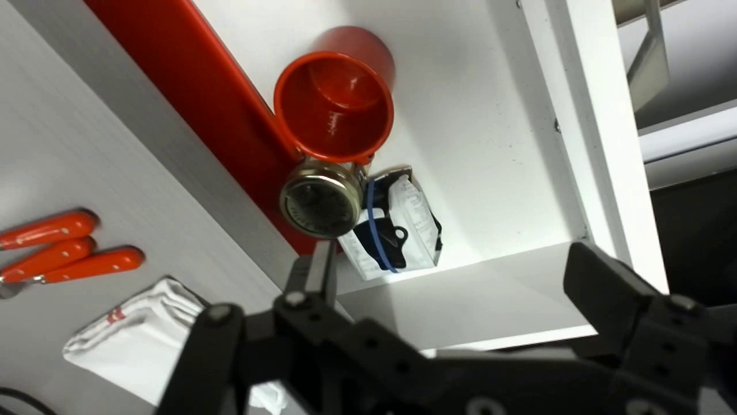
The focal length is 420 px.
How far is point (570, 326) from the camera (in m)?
0.391
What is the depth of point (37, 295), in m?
0.356
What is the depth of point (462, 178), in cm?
43.6
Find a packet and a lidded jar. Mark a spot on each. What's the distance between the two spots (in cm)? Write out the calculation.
Packet: at (417, 225), depth ~ 41.6 cm
Lidded jar: at (320, 202), depth ~ 37.0 cm
Gap in the image plane ~ 9.3 cm
Depth gap = 41.6 - 37.0 = 4.6 cm
Distance = sqrt(gap in the image plane**2 + depth gap**2) = sqrt(9.3**2 + 4.6**2) = 10.4 cm
